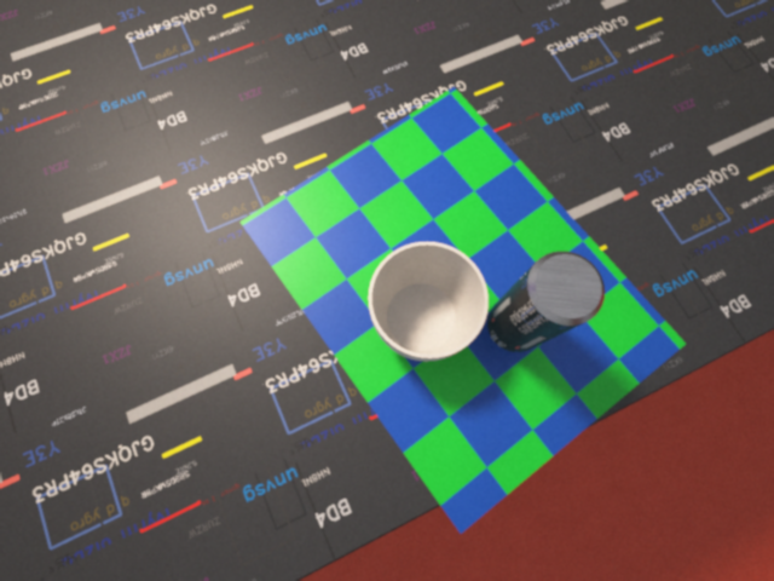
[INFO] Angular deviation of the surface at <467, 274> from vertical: 4°
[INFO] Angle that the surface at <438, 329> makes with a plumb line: 90°
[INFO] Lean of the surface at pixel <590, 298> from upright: 90°
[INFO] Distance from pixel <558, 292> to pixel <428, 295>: 6.1 inches
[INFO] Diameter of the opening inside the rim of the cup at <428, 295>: 3.6 inches
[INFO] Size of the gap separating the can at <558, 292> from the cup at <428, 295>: 0.5 inches
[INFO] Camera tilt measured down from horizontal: 74°
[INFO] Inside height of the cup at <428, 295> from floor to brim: 2.7 inches
